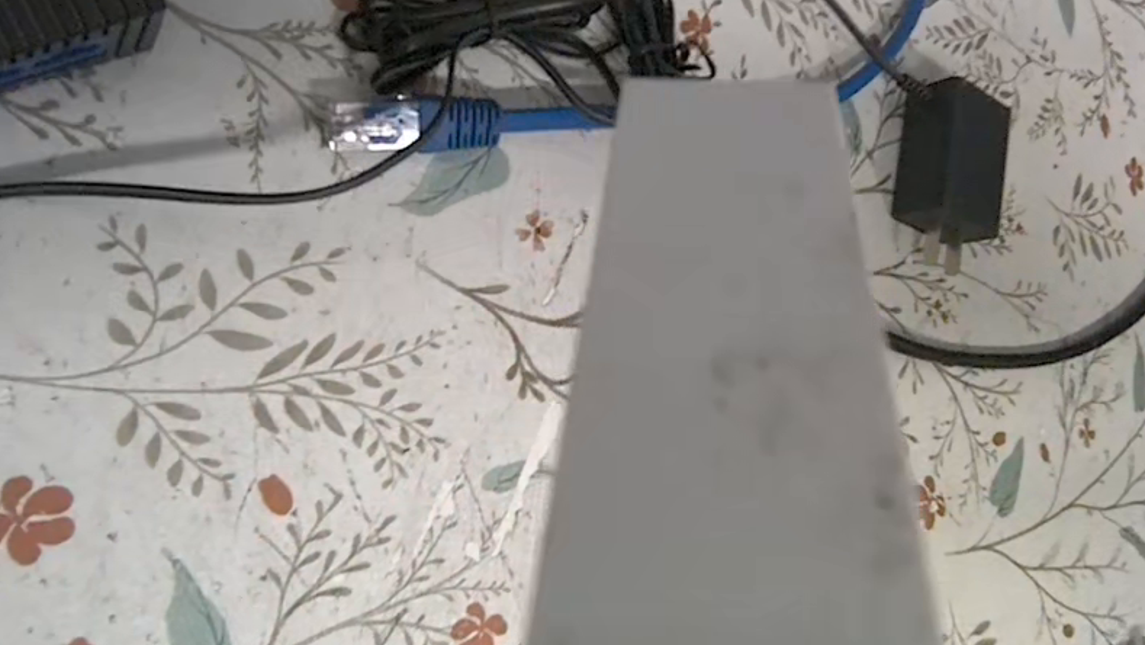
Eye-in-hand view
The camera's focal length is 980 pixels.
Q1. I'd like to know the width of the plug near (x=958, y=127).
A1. 4.0 cm.

